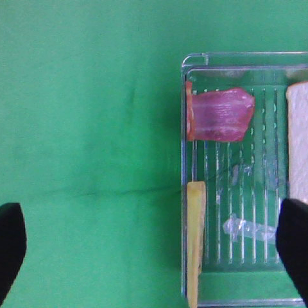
Prompt: Looking at the image, is the bacon @ 219,115 situated on the gripper's left or right?
A: right
B: left
Response: A

Prompt: Estimate how far from the lens the bacon @ 219,115 is.
A: 135 mm
B: 296 mm
Response: B

